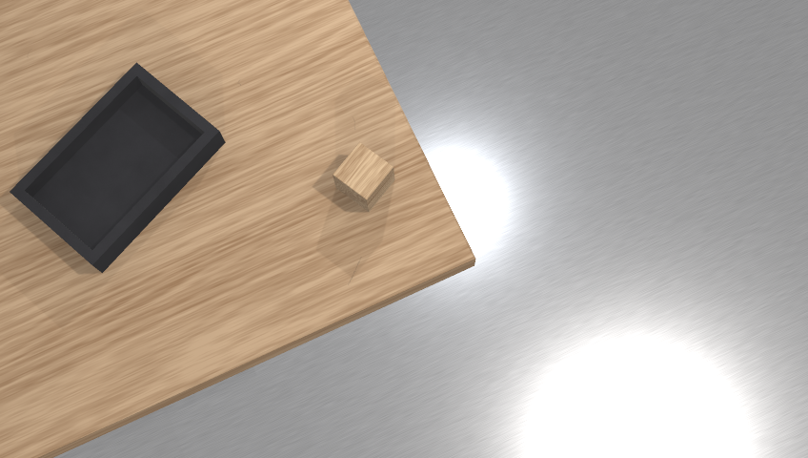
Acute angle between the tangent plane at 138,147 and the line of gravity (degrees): 90 deg
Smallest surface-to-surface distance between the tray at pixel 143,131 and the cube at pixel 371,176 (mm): 104 mm
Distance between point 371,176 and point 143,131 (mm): 205 mm
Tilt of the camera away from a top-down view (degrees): 16 deg
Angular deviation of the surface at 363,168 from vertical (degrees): 90 deg
